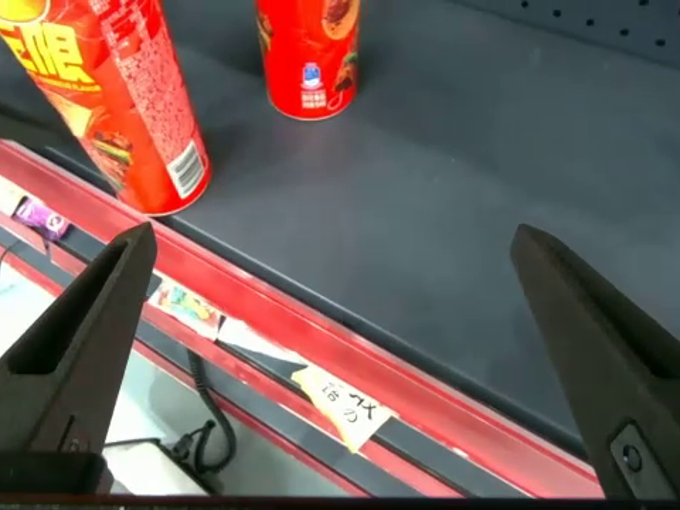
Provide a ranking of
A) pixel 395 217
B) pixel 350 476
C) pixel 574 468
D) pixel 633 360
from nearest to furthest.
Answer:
1. pixel 633 360
2. pixel 574 468
3. pixel 395 217
4. pixel 350 476

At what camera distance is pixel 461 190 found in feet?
1.009

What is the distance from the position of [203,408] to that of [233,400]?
118 mm

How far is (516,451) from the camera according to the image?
0.244 m

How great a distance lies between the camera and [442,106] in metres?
0.342

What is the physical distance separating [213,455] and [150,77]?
1.038m

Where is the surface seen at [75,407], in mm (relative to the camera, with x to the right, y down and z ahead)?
(-44, 25, 73)

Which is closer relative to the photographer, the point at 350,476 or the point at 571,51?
the point at 571,51

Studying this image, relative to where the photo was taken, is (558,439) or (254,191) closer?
(558,439)

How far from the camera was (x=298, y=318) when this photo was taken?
270 millimetres

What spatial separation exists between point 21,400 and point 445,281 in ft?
0.778

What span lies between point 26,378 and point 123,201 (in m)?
0.238

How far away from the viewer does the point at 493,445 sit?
0.819 feet

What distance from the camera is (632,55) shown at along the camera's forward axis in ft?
1.213

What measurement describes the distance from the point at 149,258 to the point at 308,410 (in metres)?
0.579

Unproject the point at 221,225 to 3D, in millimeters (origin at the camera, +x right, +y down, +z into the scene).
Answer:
(-76, -18, 289)

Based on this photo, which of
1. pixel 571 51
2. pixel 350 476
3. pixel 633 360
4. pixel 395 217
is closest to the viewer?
pixel 633 360

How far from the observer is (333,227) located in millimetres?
292

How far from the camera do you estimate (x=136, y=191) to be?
26.2 cm

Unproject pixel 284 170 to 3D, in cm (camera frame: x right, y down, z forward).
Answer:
(-3.9, -5.7, 31.2)

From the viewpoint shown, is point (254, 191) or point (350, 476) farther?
point (350, 476)

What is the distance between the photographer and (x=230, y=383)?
104.6 cm

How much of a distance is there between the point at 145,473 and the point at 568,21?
0.954 m
